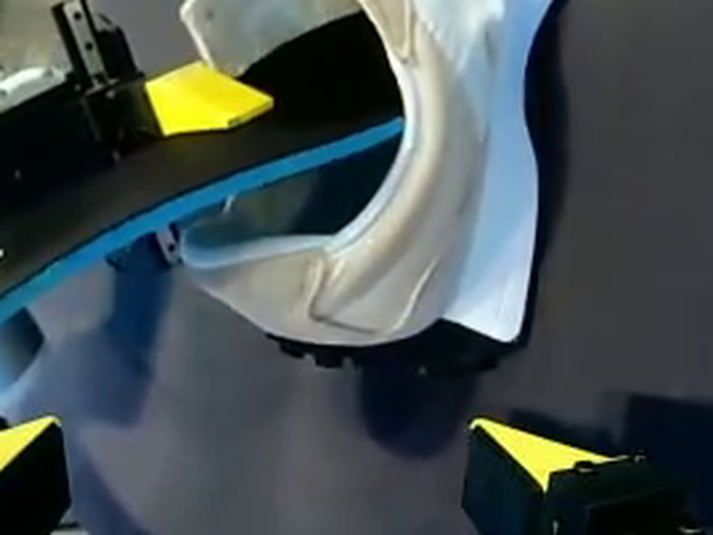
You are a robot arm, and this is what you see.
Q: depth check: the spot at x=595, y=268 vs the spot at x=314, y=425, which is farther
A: The spot at x=314, y=425 is the more distant one.
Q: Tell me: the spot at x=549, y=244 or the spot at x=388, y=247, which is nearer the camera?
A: Should be the spot at x=388, y=247.
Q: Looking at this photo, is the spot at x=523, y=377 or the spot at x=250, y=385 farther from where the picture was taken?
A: It would be the spot at x=250, y=385.
